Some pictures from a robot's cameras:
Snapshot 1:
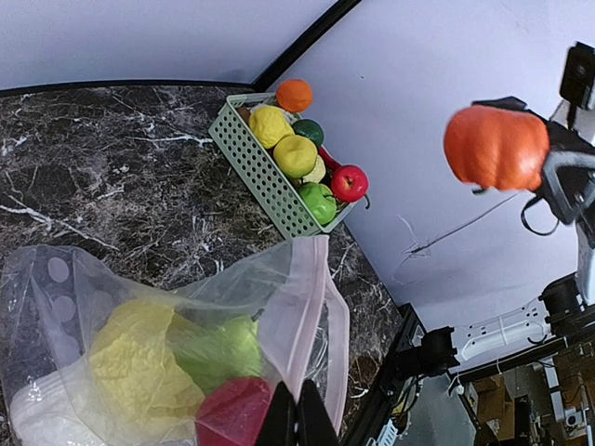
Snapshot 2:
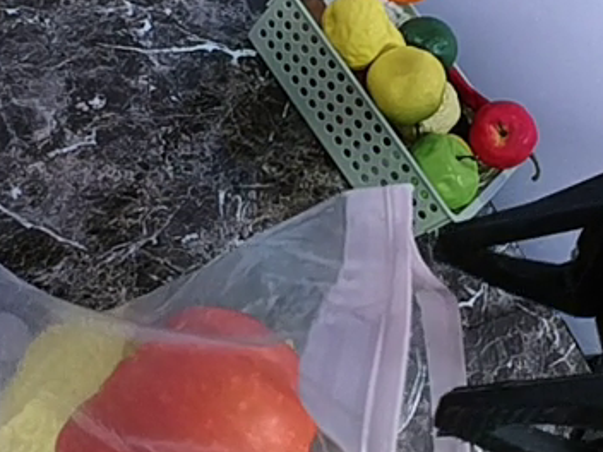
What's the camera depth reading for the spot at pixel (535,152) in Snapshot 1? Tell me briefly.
About 14.9 centimetres.
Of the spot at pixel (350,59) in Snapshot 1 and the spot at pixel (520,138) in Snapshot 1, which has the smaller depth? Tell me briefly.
The spot at pixel (520,138) in Snapshot 1 sits closer.
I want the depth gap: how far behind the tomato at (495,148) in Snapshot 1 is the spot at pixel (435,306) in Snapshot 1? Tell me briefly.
I'd say 60.7 centimetres.
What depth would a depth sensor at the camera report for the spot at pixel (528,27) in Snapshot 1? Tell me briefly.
The camera is 45.9 centimetres from the spot at pixel (528,27) in Snapshot 1.
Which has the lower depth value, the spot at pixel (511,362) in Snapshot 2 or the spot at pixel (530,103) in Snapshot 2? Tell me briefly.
The spot at pixel (511,362) in Snapshot 2, it seems.
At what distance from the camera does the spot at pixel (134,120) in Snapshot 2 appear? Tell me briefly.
I'd say 46.0 centimetres.
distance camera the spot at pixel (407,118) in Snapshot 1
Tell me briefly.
The spot at pixel (407,118) in Snapshot 1 sits about 67.8 centimetres away.
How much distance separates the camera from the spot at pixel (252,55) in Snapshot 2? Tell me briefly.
It's about 58.3 centimetres away.
